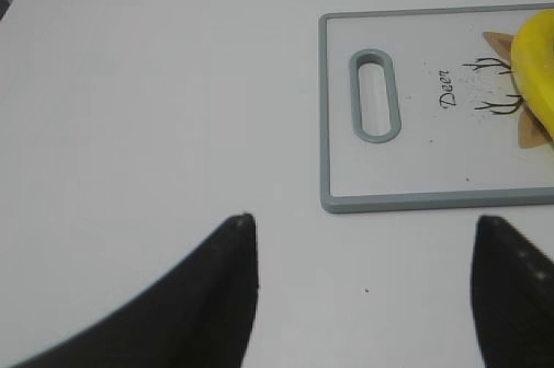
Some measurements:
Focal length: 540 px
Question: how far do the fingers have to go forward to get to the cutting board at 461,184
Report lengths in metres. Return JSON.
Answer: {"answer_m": 0.263}

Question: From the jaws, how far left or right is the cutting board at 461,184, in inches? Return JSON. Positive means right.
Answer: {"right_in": 3.0}

